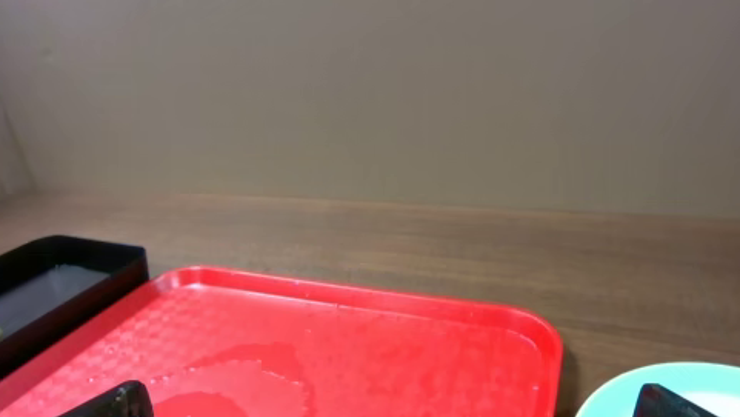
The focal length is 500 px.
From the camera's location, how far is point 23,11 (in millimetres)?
796

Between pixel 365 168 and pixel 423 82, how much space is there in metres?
0.142

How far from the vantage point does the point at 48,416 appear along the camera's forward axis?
0.371m

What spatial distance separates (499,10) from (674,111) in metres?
0.212

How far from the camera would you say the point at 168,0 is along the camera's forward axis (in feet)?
2.257

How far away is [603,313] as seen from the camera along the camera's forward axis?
40.0 centimetres

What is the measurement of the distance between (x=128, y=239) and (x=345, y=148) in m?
0.307

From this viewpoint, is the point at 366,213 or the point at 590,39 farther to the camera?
the point at 366,213

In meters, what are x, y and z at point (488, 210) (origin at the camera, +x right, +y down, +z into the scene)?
(0.147, 0.002, 0.615)

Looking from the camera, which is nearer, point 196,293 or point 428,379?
point 428,379

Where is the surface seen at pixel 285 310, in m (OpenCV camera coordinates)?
(-0.077, 0.093, 0.460)

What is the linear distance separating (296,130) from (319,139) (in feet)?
0.118

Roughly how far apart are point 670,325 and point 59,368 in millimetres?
498

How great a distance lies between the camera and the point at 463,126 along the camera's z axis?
1.963ft

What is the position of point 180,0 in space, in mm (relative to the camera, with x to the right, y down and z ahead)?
(-251, -276, 681)

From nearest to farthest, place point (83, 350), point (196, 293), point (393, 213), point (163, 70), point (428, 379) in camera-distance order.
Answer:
1. point (428, 379)
2. point (83, 350)
3. point (196, 293)
4. point (393, 213)
5. point (163, 70)

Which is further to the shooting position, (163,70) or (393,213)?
(163,70)

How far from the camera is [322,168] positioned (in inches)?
27.53

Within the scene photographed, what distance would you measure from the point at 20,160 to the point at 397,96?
743mm

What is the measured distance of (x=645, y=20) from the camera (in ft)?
1.587

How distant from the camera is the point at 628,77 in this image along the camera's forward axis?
1.670 feet

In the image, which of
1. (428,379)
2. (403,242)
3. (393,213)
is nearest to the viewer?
(428,379)

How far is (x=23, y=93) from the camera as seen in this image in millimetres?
871
